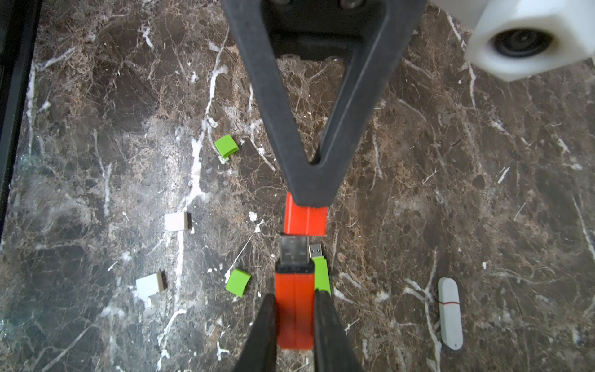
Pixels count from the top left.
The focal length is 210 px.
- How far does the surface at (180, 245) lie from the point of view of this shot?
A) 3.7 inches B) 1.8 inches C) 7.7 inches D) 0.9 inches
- C)
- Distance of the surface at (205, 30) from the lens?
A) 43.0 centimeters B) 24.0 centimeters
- B)
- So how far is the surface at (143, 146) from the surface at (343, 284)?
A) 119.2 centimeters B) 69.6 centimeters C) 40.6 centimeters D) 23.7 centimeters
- D)
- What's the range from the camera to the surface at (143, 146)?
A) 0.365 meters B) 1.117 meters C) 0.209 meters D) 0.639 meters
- C)
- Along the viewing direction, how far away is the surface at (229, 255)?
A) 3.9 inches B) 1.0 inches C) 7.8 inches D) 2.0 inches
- C)
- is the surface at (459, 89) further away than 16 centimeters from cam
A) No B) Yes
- B)
